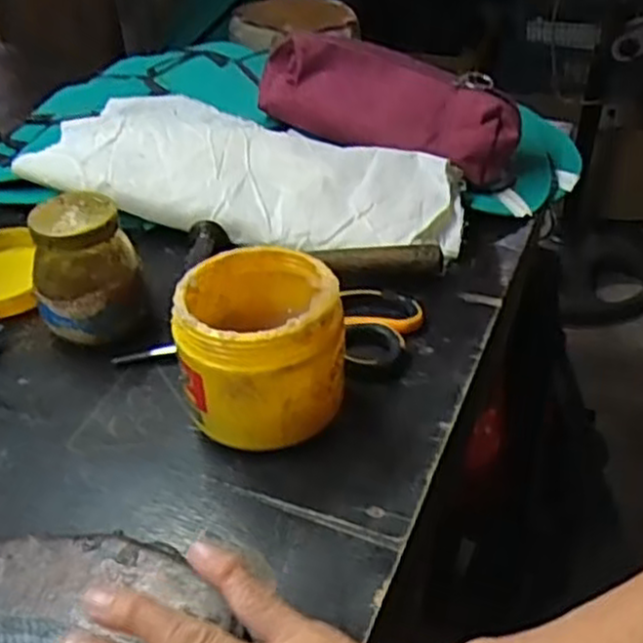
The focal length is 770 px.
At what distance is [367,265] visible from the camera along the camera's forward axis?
558 mm

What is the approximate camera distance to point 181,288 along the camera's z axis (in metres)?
0.42

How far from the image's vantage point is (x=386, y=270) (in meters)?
0.56

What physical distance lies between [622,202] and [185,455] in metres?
1.71

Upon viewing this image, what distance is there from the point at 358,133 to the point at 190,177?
0.15 metres

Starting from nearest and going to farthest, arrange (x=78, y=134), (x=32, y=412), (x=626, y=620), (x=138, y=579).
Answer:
(x=626, y=620), (x=138, y=579), (x=32, y=412), (x=78, y=134)

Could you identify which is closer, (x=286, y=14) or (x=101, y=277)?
(x=101, y=277)

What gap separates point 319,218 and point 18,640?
0.37 metres

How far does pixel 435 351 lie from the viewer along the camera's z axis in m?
0.51

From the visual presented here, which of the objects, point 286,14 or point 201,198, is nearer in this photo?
point 201,198

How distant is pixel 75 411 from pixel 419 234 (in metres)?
0.27

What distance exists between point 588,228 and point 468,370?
1.60m

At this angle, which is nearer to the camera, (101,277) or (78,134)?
(101,277)

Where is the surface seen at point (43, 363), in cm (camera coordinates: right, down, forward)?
(-18.6, 2.8, 51.5)

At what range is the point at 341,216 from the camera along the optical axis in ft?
1.96

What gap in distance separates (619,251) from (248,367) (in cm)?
162.3

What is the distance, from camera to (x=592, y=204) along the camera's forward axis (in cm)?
190.1

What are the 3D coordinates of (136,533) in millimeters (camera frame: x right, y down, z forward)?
(-96, 110, 399)

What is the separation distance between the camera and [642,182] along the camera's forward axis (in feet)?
6.09

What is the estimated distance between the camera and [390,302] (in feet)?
1.78

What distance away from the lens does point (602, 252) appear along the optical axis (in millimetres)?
1797

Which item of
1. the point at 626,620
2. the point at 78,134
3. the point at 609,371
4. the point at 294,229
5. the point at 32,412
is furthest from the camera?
the point at 609,371

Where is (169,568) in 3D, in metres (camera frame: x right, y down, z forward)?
(-0.072, 0.116, 0.360)
